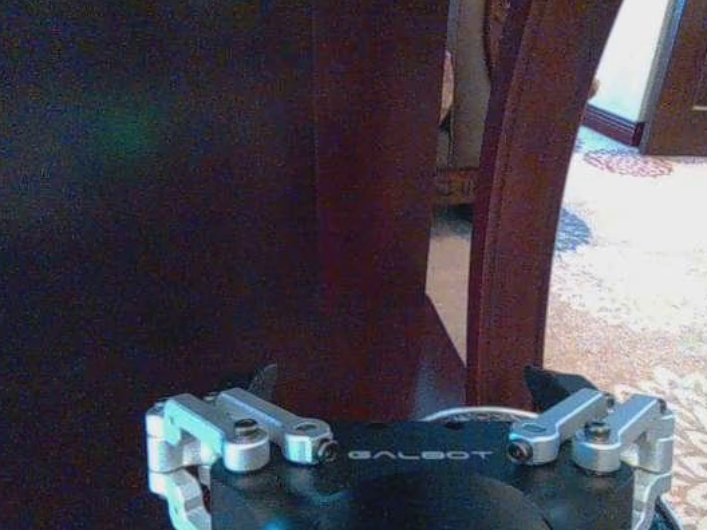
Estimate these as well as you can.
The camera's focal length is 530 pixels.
Q1. What's the camera depth reading for the table leg located at (530, 158) in centimetres?
A1. 41.0

Q2. what is distance of pixel (111, 115) to the camera
Report lengths in centimetres.
A2. 67.6

Q3. Work out how far pixel (619, 114) is from the camera's viewpoint. Report lengths in centimetres.
A3. 196.4

Q4. What is the true 3D distance from the table leg located at (530, 158) to pixel (311, 230) in centimetres?
A4. 43.9

Q5. How far does the camera sit from pixel (327, 154) in centimetres?
A5. 75.5

